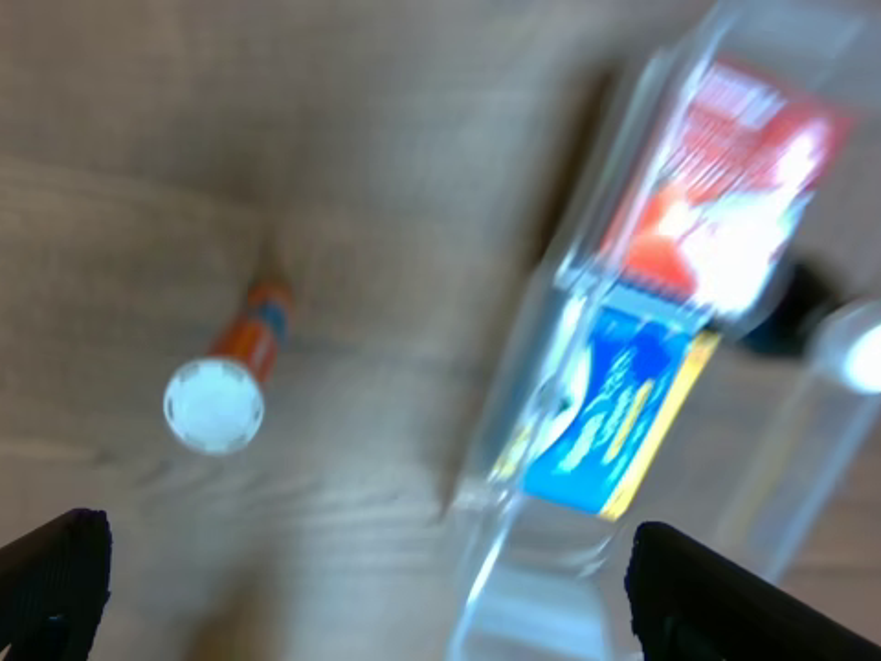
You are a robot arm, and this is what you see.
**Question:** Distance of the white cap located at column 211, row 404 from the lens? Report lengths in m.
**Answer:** 0.204

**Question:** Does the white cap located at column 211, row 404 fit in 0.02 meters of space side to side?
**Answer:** no

